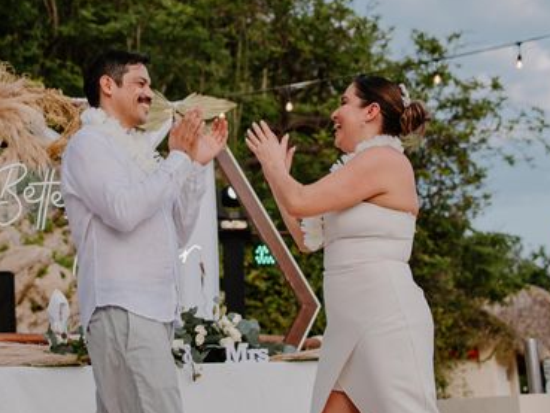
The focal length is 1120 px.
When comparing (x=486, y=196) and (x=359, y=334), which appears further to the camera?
(x=486, y=196)

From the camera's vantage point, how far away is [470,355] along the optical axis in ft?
62.9

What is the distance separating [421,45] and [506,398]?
11673 mm

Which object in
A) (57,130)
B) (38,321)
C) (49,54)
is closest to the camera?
(57,130)

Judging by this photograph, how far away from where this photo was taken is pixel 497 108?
18926 millimetres

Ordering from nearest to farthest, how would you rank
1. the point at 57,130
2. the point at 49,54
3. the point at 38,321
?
the point at 57,130 < the point at 38,321 < the point at 49,54

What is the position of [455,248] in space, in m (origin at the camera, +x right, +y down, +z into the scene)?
(3.00, 0.69, 18.98)

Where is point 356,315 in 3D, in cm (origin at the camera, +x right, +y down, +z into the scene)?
(25, 33, 351)

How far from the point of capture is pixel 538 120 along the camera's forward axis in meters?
18.9

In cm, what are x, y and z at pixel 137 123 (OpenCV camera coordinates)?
(-47, -28, 380)

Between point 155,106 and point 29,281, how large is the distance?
11.3 metres

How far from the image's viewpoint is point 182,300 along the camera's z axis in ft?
27.0

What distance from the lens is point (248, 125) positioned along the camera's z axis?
1875 centimetres

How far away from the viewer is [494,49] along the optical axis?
1308 cm

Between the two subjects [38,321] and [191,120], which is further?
[38,321]

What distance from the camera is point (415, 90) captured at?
18.9m

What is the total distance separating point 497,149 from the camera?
18.9 metres

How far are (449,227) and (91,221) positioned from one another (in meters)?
15.7

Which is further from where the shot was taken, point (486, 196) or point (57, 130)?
point (486, 196)

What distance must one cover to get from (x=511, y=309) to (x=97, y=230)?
17.5m

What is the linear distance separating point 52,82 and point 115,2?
8.17 feet

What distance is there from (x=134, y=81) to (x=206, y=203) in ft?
17.9

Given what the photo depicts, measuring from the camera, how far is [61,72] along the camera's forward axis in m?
18.3
